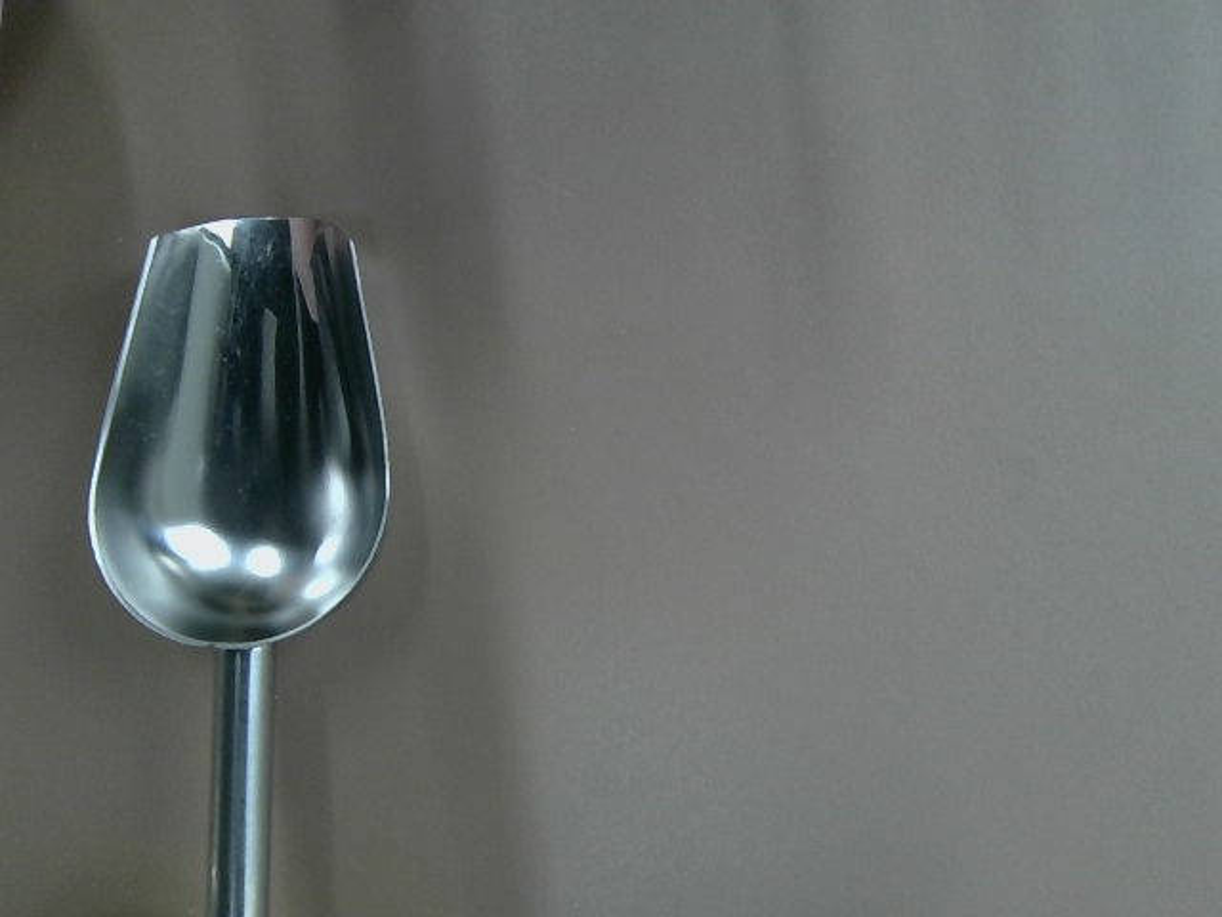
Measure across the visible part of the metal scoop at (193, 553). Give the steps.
Actual size ~ 8.9 cm
Edges: (89, 531), (354, 588)
Size in pixels = sqrt((354 - 89)**2 + (588 - 531)**2) = 271 px
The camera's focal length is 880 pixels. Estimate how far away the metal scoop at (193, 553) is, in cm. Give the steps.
Distance from the camera = focal length * actual size / size in pixels = 880 * 8.9 / 271 = 28.9 cm
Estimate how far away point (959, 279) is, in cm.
31.6
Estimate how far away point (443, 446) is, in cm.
32.3
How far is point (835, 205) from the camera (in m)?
0.31
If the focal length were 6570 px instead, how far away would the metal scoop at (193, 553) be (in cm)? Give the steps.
Distance from the camera = focal length * actual size / size in pixels = 6570 * 8.9 / 271 = 215.8 cm
